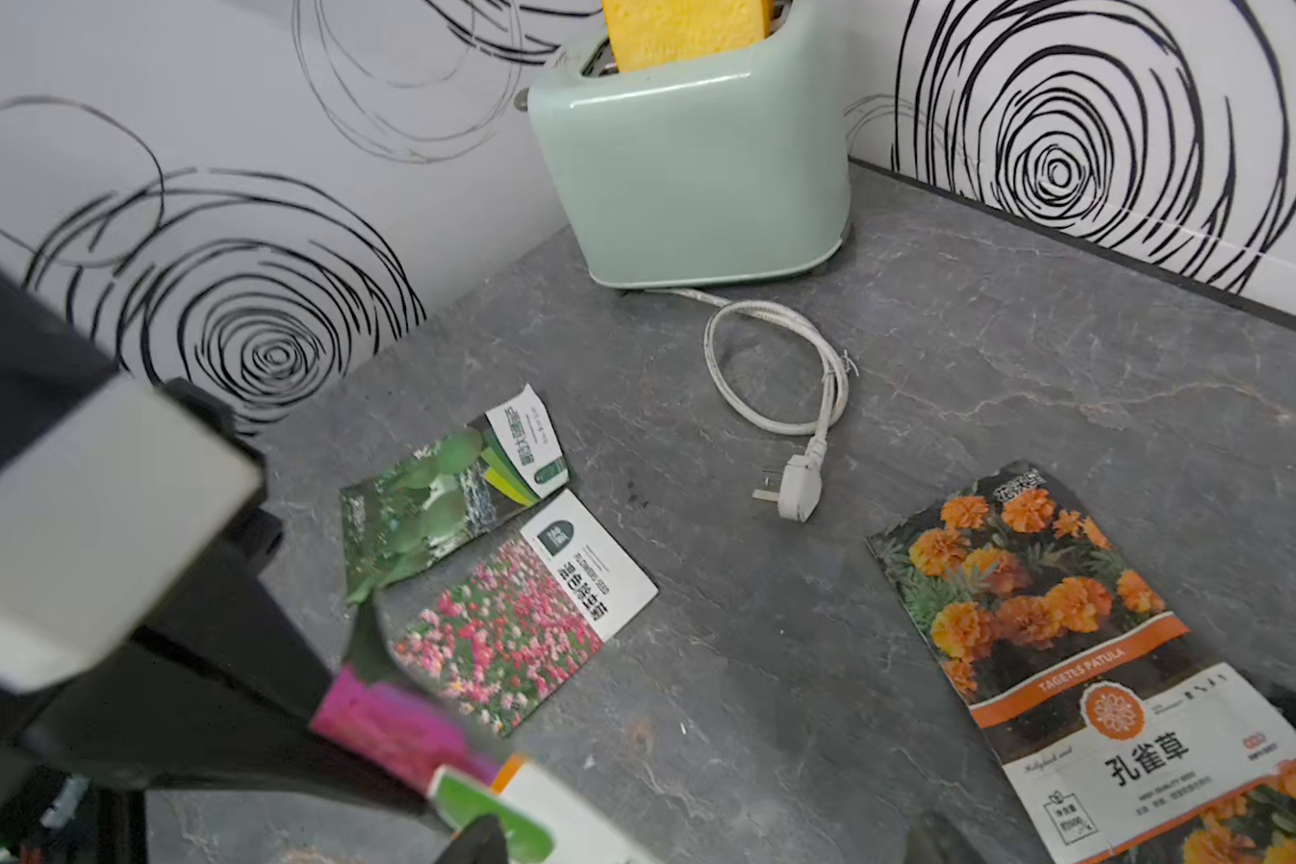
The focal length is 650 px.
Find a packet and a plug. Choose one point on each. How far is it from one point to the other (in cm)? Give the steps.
Packet: at (493, 468), depth: about 48.9 cm
Plug: at (800, 484), depth: about 37.8 cm
Gap in the image plane: about 21.7 cm
Depth gap = 48.9 - 37.8 = 11.1 cm
Total distance = sqrt(gap in the image plane^2 + depth gap^2) = sqrt(21.7^2 + 11.1^2) = 24.4 cm
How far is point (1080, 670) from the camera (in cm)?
30.2
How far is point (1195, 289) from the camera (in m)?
0.426
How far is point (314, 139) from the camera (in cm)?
58.6
